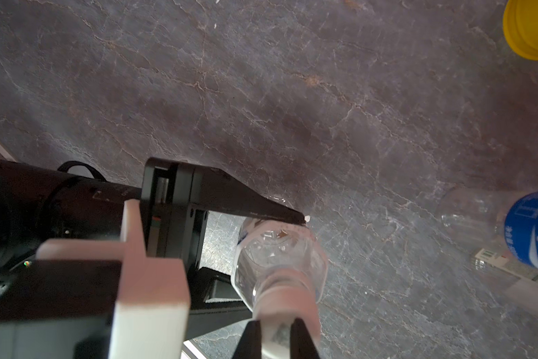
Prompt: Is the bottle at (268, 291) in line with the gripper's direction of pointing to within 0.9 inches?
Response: Yep

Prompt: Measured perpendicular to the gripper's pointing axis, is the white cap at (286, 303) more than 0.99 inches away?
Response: Nope

